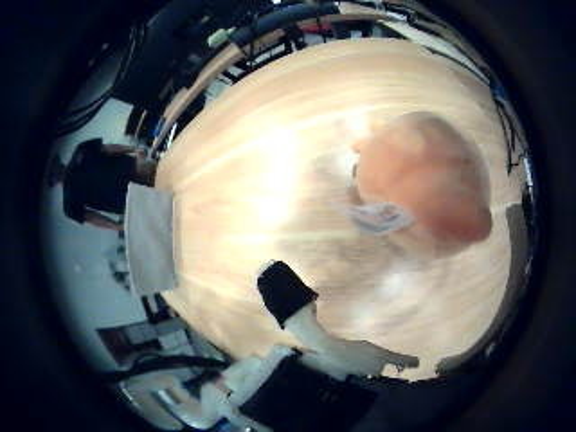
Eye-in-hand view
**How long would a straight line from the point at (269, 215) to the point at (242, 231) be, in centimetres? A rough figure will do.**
6 centimeters.

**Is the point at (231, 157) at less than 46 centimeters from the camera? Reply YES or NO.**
YES.

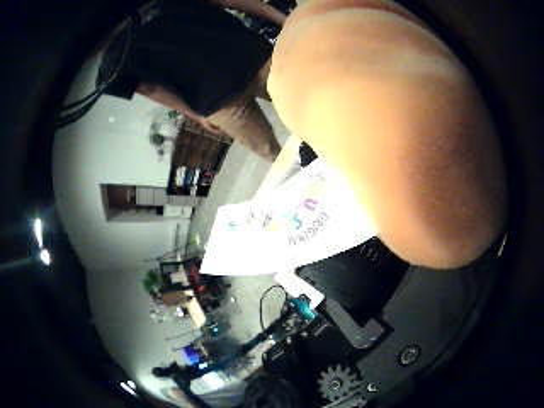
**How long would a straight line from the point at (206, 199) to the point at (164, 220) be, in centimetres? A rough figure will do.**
132 centimeters.

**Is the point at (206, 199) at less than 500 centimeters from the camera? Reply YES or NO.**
YES.

